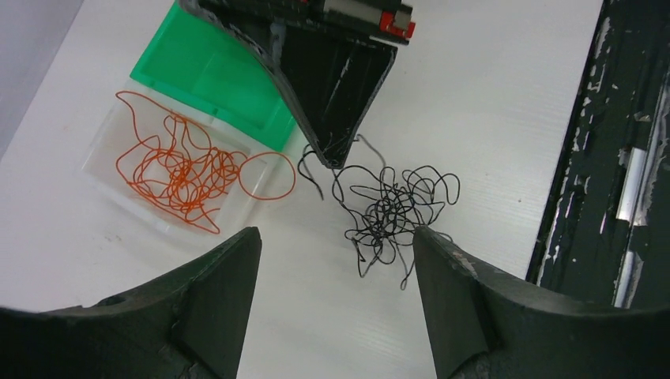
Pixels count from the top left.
More than 4 inches between the camera and pixel x=95, y=355? Return a boolean. False
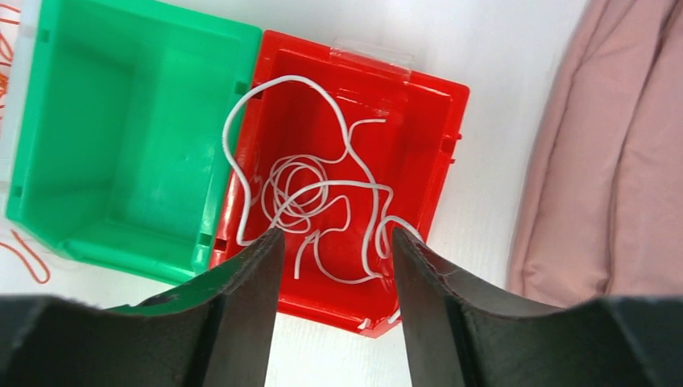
More than 7.5 inches between the camera and pixel x=677, y=148? Return a boolean. True
